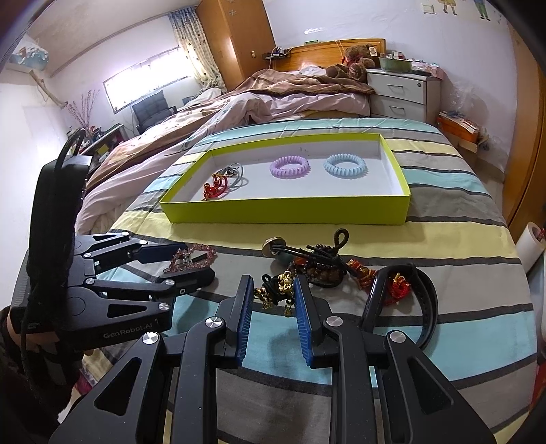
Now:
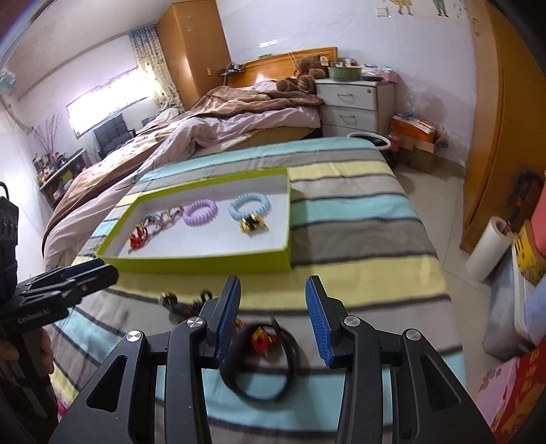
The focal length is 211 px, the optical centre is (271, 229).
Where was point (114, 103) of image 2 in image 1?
[153, 81]
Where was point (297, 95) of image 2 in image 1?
[348, 82]
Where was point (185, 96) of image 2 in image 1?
[228, 77]
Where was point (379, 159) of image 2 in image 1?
[448, 143]
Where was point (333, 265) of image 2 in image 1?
[438, 223]
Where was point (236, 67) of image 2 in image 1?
[282, 51]
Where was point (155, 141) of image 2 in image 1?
[202, 115]
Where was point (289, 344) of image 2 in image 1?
[427, 287]
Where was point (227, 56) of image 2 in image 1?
[271, 41]
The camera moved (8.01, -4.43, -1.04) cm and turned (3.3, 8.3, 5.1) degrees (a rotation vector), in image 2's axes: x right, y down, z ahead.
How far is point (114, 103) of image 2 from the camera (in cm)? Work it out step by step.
Match in image 1: (153, 81)
Lens distortion: too large to triangulate
Estimated depth ~ 183.8 cm
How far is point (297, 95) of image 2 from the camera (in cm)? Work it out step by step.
Match in image 1: (348, 82)
Lens distortion: too large to triangulate
Estimated depth ~ 113.3 cm
